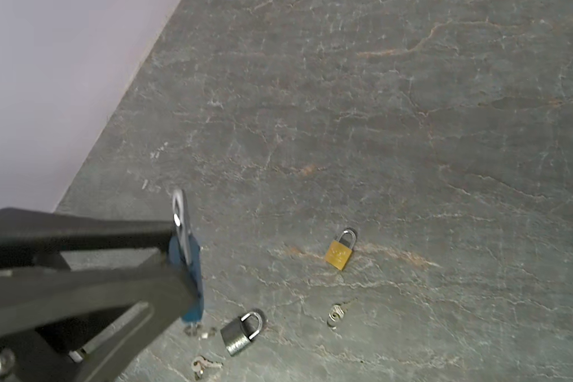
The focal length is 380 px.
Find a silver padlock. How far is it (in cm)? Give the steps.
Position in the image: (242, 333)
Edge pixels: (224, 345), (264, 313)
Apparent size = √((264 - 224)² + (345 - 313)²) = 51 px
Physical size ≈ 5.5 cm
Distance = focal length · physical size / apparent size = 380 · 5.5 / 51 = 41.0 cm
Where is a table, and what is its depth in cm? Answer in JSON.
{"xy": [550, 160], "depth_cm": 37.8}
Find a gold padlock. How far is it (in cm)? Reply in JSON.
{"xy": [338, 254], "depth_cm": 42.2}
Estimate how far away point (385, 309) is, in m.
0.391
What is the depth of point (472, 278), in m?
0.368
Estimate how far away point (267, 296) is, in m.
0.447
